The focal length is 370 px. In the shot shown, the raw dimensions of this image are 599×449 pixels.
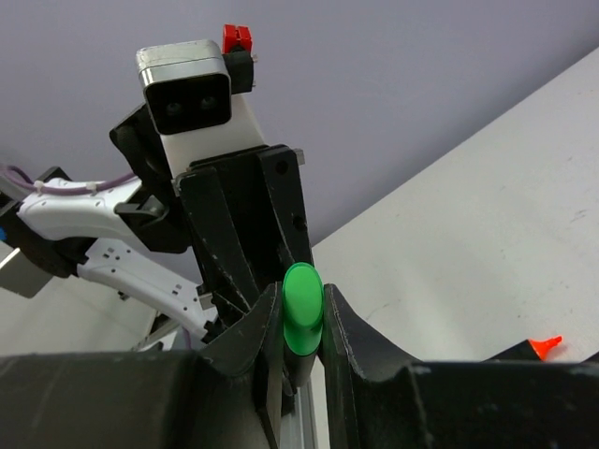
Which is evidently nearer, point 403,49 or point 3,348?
point 403,49

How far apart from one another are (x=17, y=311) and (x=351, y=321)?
278.0 cm

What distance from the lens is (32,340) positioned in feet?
7.152

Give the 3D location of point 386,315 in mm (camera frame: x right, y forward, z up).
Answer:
(115, 535, -124)

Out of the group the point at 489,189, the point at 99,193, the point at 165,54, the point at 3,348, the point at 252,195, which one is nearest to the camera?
the point at 165,54

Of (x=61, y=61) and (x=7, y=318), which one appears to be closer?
(x=61, y=61)

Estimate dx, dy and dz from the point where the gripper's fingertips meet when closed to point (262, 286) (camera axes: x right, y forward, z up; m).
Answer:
(-0.026, 0.078, -0.017)

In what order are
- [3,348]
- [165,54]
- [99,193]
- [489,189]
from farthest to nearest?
[3,348] > [489,189] > [99,193] > [165,54]

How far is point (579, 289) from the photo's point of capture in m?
0.385

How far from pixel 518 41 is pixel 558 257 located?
17.37 inches

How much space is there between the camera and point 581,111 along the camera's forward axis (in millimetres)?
556

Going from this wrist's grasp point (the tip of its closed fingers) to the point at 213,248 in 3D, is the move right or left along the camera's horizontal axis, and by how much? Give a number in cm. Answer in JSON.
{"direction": "left", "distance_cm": 4.7}

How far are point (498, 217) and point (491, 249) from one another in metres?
0.058

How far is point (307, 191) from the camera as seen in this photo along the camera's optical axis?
2.540ft

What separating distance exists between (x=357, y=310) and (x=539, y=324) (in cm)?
25.9

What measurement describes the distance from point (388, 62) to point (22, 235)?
0.612 metres

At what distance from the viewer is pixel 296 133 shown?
707 millimetres

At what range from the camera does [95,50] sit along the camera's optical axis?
1.963 feet

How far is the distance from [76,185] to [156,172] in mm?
196

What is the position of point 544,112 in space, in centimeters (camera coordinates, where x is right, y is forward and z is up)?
(39.7, 60.9, 19.7)

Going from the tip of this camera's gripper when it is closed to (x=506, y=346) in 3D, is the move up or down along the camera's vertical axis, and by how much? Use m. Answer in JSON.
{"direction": "down", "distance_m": 0.108}

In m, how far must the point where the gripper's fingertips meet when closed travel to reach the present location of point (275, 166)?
0.077

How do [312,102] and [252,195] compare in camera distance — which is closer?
[252,195]

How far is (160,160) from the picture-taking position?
0.262 m

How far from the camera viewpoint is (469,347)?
1.384 ft

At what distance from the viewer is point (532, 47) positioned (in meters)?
0.657

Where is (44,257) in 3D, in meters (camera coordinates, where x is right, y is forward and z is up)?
(-0.325, 0.451, -0.034)
